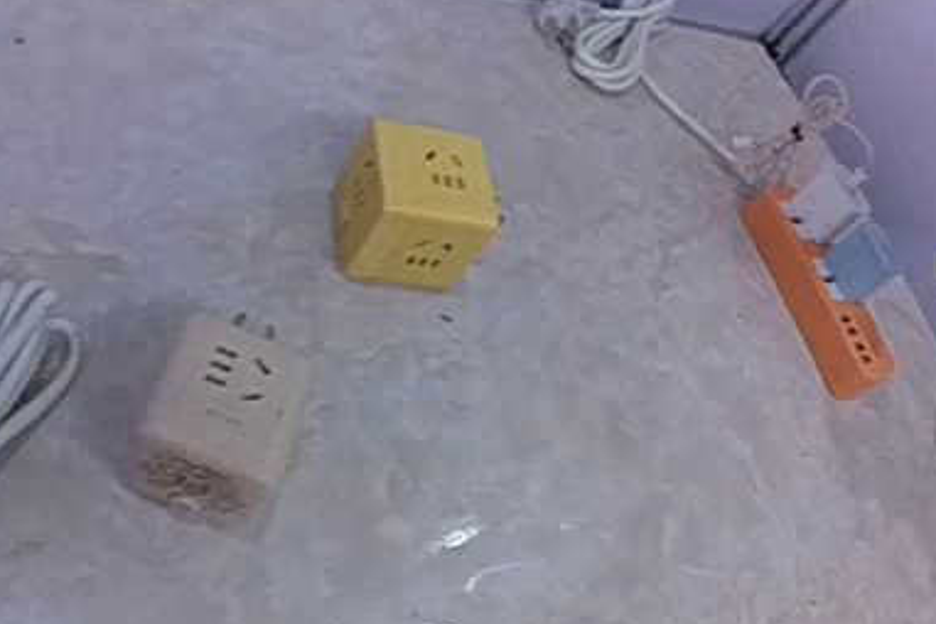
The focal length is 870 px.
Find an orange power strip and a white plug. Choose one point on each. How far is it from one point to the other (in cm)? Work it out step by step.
Orange power strip: pixel (843, 337), depth ≈ 54.5 cm
White plug: pixel (214, 433), depth ≈ 29.5 cm
Gap in the image plane ≈ 35.1 cm
Depth gap = 54.5 - 29.5 = 25.0 cm
Distance = √(gap in the image plane² + depth gap²) = √(35.1² + 25.0²) = 43.1 cm
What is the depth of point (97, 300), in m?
0.359
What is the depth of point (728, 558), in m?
0.446
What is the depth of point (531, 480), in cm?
41.4
